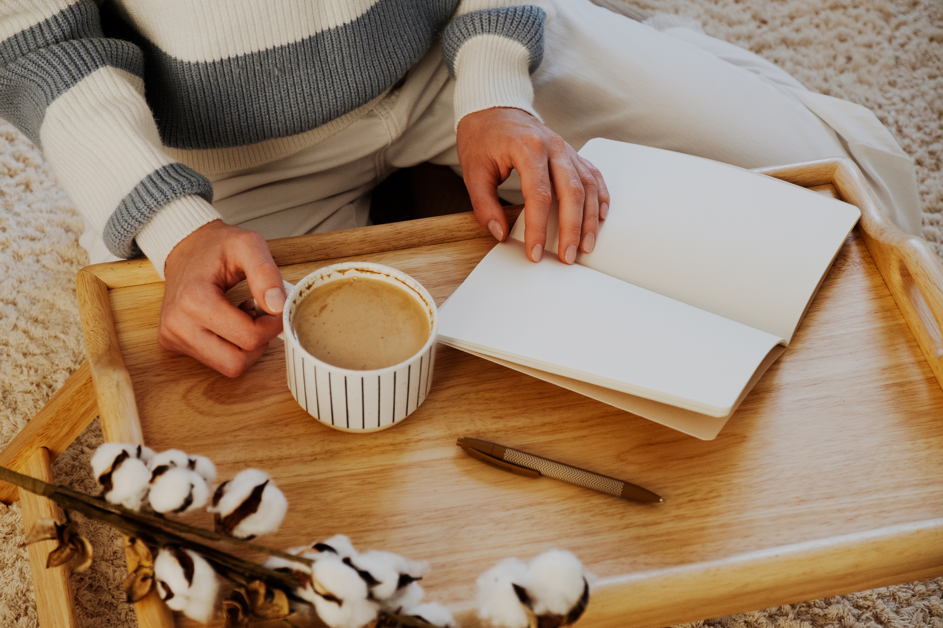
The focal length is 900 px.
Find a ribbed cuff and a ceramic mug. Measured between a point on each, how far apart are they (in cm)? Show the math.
Ribbed cuff: pixel (492, 76), depth ≈ 77.0 cm
Ceramic mug: pixel (359, 386), depth ≈ 51.9 cm
Difference across the image ≈ 25.9 cm
Depth difference = 77.0 - 51.9 = 25.1 cm
Total distance = √(difference across the image² + depth difference²) = √(25.9² + 25.1²) = 36.1 cm
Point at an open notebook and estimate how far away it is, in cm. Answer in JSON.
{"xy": [659, 288], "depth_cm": 62.8}
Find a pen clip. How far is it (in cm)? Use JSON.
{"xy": [501, 463], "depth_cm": 55.5}
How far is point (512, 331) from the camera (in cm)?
59.2
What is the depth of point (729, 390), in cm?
54.8
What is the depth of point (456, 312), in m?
0.608
